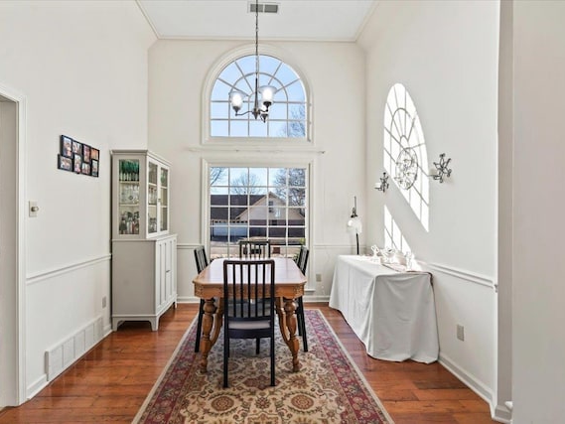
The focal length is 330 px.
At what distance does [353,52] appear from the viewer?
16.4ft

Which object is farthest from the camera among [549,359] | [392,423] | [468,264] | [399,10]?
[399,10]

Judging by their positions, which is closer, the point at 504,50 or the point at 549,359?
the point at 549,359

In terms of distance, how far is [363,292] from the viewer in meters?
3.43

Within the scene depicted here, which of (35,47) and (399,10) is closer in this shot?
(35,47)

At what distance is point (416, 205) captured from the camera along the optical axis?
138 inches

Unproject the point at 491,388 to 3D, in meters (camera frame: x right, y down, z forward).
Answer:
(1.50, 1.28, 2.42)

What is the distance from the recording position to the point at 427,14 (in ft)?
10.7

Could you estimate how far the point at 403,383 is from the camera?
8.71ft

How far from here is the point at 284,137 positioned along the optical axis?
5.03 meters

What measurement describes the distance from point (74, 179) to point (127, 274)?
129 cm

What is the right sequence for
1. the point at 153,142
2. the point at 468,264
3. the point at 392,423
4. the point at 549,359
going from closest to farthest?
the point at 549,359 → the point at 392,423 → the point at 468,264 → the point at 153,142

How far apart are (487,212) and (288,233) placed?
2.98 m

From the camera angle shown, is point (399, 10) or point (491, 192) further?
point (399, 10)

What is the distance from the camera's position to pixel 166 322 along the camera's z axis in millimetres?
4004

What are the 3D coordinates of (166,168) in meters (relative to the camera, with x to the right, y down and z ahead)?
(-1.64, -0.62, 4.52)

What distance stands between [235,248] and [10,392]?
3.12 m

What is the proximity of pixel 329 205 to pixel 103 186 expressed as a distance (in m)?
3.06

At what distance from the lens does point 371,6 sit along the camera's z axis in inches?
165

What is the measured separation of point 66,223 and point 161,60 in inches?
122

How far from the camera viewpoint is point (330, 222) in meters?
4.97

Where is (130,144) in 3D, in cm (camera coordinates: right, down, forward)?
(-205, -91, 429)

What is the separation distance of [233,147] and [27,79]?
2.78 m
